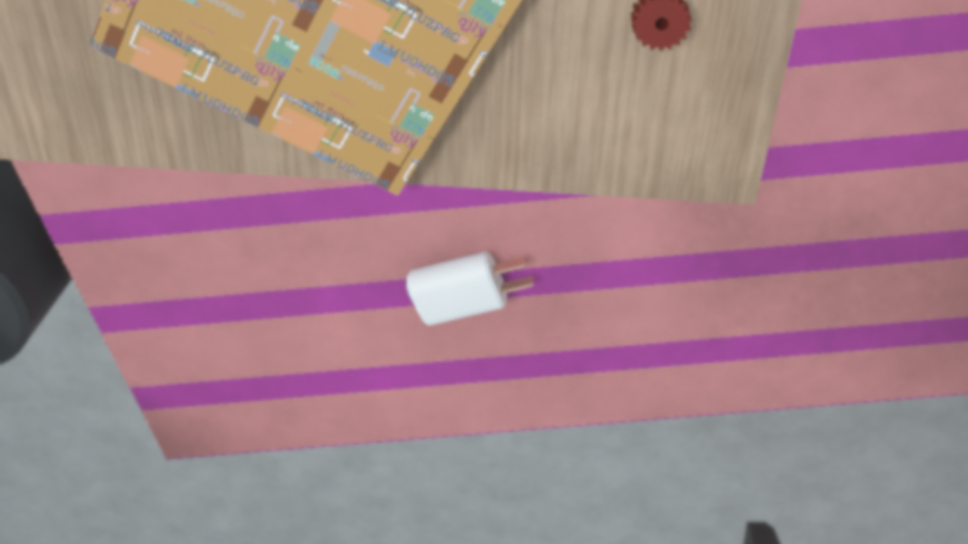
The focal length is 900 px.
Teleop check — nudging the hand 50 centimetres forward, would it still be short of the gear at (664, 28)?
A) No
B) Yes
A
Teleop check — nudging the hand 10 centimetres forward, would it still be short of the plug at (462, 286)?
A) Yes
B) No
A
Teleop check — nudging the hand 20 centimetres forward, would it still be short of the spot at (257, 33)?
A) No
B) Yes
B
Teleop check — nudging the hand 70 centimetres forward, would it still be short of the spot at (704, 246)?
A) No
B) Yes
A
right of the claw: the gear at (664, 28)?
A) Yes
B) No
A
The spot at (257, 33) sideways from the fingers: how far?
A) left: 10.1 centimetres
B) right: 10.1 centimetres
A
